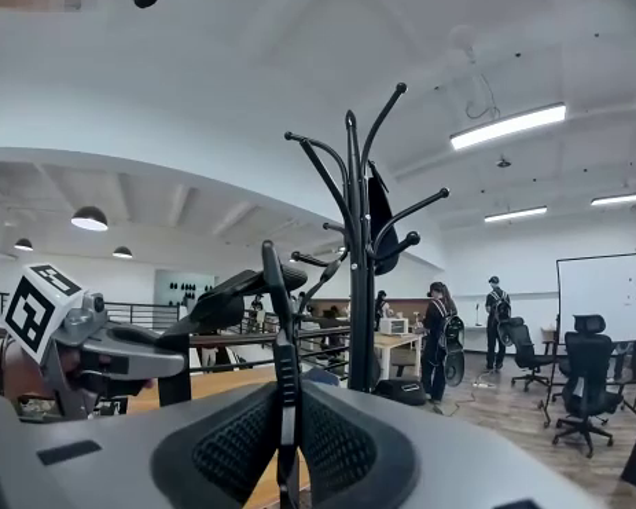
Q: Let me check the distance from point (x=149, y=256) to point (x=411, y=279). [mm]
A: 7219
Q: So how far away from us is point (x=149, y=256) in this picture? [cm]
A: 466.1
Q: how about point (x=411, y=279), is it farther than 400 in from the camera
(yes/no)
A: No
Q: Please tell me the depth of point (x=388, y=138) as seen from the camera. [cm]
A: 284.5
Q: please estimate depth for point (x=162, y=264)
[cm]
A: 486.2
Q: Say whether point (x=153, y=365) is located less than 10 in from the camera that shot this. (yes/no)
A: Yes
